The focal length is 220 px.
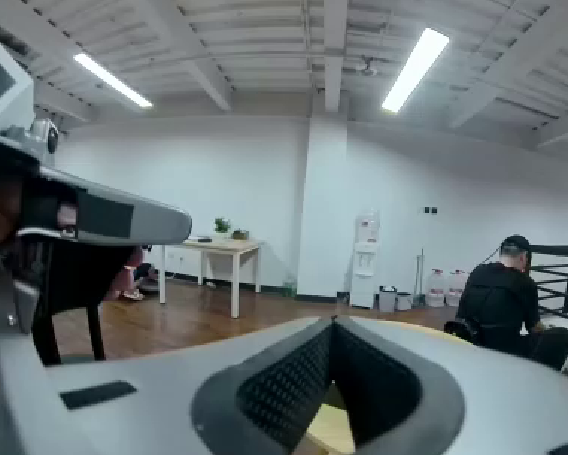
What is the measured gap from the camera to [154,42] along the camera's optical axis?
2107mm

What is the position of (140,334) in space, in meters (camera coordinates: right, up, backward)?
(-1.285, -0.943, -1.826)

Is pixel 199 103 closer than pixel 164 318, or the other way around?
pixel 164 318

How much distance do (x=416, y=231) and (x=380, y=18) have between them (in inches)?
104.42

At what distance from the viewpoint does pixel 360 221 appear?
2862mm

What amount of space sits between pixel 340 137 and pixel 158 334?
303.6 centimetres

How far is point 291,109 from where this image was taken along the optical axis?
3.118 metres

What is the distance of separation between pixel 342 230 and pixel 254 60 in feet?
8.246

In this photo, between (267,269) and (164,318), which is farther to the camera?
(267,269)

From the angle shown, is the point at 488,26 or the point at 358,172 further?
the point at 358,172

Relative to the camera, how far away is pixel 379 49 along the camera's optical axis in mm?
1844

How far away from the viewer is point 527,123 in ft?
6.938

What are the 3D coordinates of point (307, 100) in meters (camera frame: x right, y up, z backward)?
(0.302, 1.889, -3.062)

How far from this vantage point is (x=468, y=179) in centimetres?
262.0

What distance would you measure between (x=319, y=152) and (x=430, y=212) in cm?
180.5

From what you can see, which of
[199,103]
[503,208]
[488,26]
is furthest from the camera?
[199,103]

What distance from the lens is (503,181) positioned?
2.460 m

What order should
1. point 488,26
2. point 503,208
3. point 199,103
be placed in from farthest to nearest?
point 199,103 > point 503,208 > point 488,26

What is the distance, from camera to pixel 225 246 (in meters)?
2.401

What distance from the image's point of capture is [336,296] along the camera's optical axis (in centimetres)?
294.6

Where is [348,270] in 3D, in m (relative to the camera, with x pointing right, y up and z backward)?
(0.870, -0.611, -3.017)

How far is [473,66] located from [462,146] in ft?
4.423

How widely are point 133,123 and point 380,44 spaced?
4.259 meters
